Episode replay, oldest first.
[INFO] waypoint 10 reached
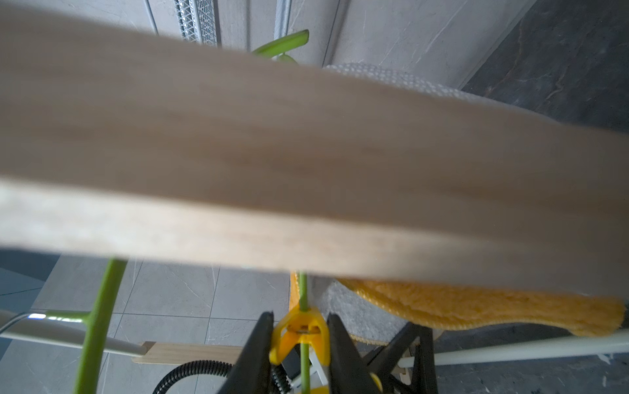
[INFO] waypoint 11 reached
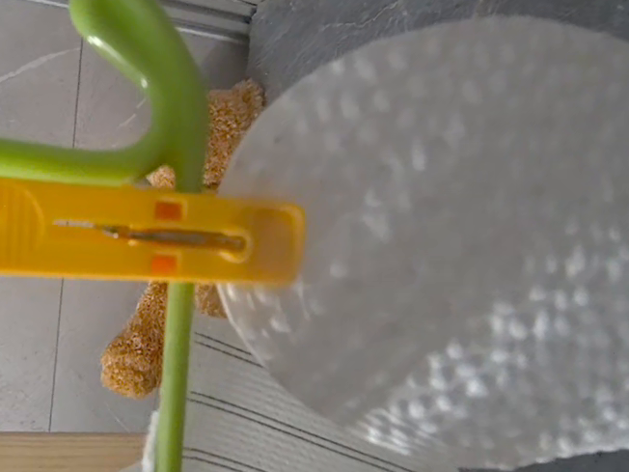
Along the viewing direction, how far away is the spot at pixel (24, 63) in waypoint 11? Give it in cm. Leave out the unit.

68

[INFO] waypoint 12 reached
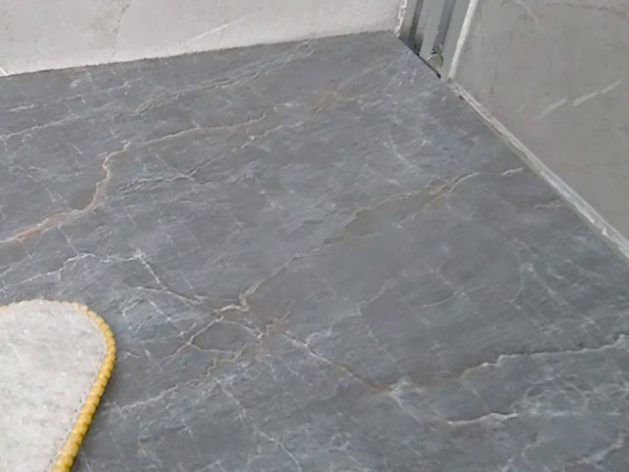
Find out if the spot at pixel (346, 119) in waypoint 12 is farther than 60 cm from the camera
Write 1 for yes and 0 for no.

0

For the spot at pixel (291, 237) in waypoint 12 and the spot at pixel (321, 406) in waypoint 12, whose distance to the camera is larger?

spot at pixel (291, 237) in waypoint 12

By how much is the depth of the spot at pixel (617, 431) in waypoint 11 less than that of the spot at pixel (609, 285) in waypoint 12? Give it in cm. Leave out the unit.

15

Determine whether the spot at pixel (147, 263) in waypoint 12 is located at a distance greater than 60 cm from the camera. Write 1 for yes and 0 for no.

0

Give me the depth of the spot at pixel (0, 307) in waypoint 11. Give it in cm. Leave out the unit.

68

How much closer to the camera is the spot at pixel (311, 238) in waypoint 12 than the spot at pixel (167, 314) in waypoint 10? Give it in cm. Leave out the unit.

38

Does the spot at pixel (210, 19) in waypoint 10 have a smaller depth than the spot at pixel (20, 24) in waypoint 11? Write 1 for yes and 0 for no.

1

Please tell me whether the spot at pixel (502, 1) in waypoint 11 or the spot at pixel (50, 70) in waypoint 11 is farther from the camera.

spot at pixel (50, 70) in waypoint 11

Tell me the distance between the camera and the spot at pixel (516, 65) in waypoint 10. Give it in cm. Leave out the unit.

27

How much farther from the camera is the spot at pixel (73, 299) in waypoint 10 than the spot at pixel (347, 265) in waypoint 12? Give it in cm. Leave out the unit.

36

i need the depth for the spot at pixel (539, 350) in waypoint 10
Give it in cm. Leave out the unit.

21

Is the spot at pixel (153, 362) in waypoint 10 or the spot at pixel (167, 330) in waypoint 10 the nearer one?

spot at pixel (153, 362) in waypoint 10

